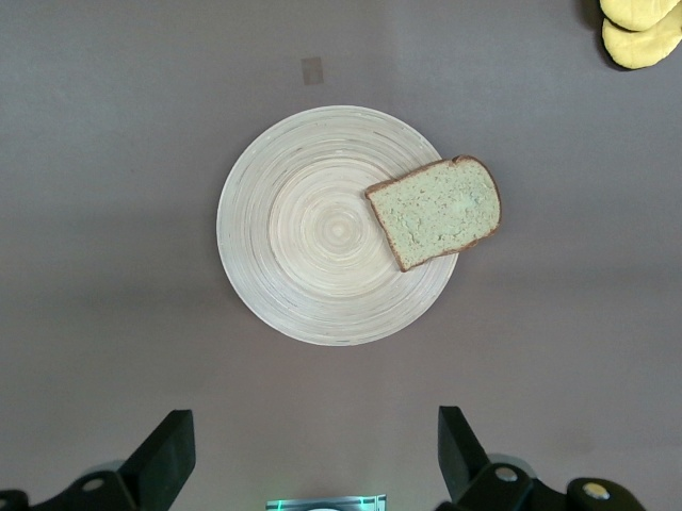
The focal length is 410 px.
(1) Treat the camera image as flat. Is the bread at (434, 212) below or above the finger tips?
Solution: Above
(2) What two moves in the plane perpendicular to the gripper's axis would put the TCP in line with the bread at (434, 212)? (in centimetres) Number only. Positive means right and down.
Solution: +11.7, -9.0
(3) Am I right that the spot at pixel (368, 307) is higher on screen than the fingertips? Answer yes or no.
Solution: Yes
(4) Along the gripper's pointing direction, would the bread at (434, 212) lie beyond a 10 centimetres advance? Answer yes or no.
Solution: Yes
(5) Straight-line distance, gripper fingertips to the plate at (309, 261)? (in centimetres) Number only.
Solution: 38.8
